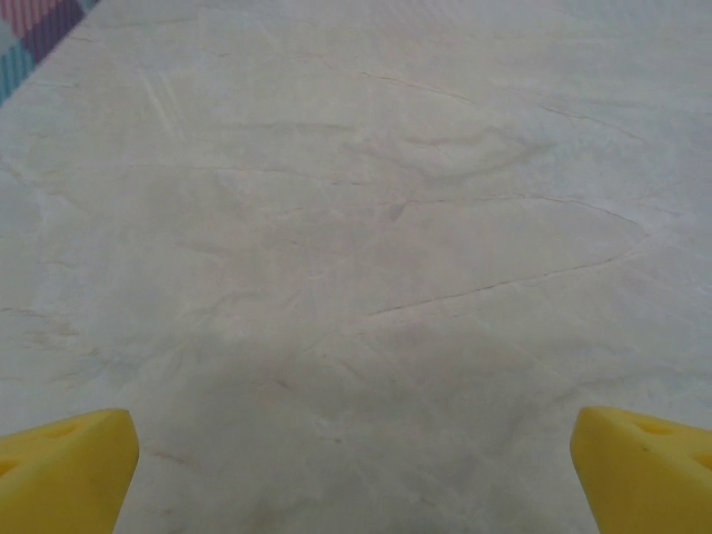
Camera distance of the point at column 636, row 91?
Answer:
Roughly 227 mm
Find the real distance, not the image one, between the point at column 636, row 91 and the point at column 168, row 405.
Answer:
Roughly 267 mm
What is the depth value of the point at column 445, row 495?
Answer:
Roughly 129 mm
